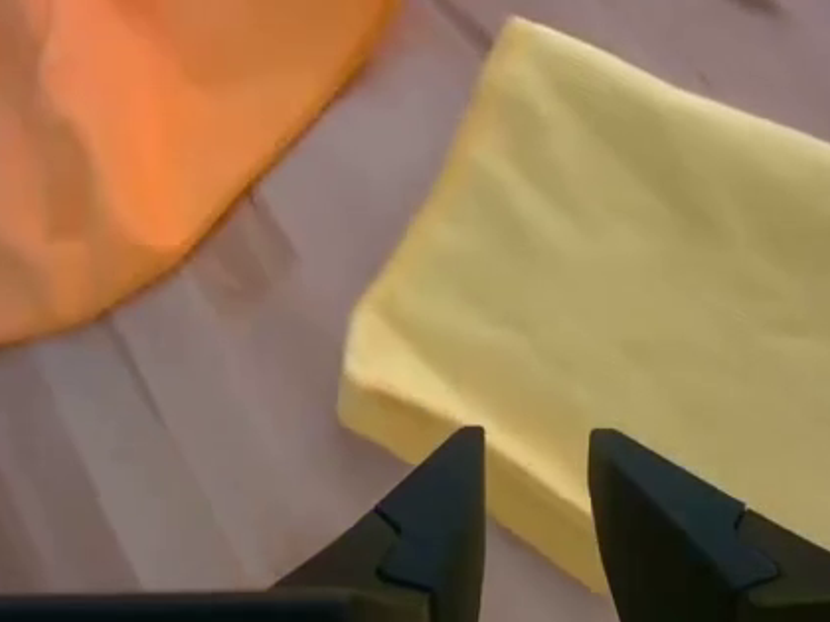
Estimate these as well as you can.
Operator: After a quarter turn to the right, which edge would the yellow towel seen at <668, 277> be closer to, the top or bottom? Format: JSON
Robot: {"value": "bottom"}
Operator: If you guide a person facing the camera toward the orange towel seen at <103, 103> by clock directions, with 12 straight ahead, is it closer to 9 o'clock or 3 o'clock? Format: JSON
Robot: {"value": "3 o'clock"}
